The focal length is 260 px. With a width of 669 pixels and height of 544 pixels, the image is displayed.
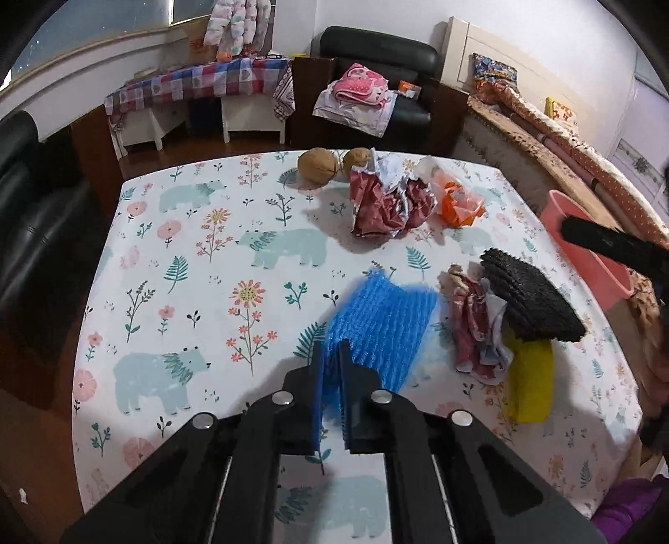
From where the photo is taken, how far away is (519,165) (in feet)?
2.301

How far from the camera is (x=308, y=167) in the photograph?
0.710ft

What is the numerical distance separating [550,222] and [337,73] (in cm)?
147.4

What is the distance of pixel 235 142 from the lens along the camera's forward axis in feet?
4.335

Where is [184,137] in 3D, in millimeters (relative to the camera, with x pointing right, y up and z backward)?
(-1033, 1023, -1380)

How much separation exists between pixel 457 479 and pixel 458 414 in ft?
0.072

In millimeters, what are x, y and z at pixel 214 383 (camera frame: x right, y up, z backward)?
(-63, -53, -120)

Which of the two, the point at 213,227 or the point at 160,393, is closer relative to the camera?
the point at 160,393

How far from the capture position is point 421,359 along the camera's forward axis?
0.471 ft

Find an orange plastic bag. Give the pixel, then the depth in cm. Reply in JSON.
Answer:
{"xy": [460, 201], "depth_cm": 20.5}

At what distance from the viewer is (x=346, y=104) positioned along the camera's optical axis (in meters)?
1.029

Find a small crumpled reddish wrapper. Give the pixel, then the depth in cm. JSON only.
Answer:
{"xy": [476, 330], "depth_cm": 14.0}

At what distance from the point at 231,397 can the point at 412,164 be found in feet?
0.986

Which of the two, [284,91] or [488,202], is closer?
[488,202]

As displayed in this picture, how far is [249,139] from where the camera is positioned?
1352mm

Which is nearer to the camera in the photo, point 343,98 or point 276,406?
point 276,406

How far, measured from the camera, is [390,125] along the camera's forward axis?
3.647 feet

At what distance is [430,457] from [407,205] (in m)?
0.173

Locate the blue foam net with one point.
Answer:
[384,322]

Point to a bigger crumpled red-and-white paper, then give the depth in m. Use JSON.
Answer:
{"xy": [389, 205], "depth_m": 0.182}

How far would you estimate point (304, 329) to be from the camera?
0.147 meters
